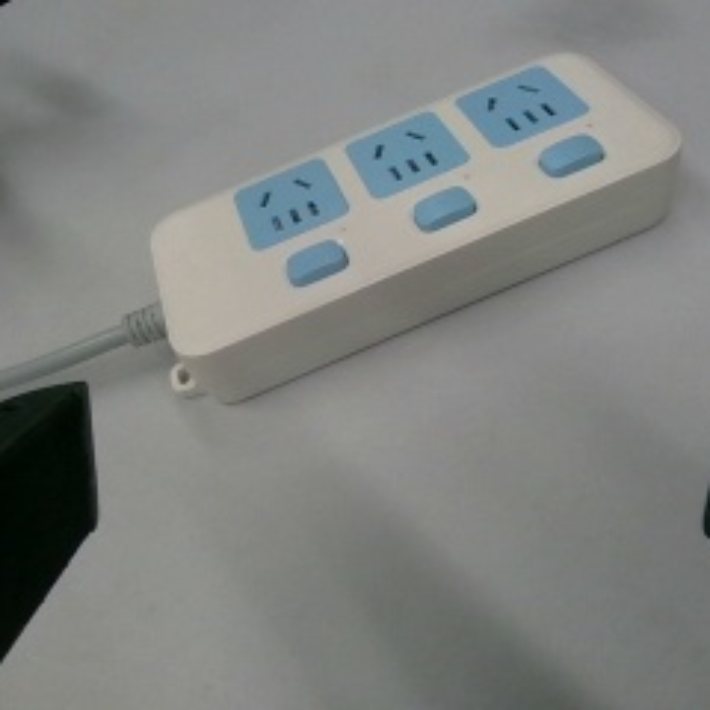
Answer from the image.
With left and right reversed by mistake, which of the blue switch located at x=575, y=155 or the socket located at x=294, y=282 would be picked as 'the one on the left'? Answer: the blue switch
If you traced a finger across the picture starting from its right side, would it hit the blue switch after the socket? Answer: no
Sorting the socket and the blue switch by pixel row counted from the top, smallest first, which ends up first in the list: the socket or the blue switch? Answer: the blue switch
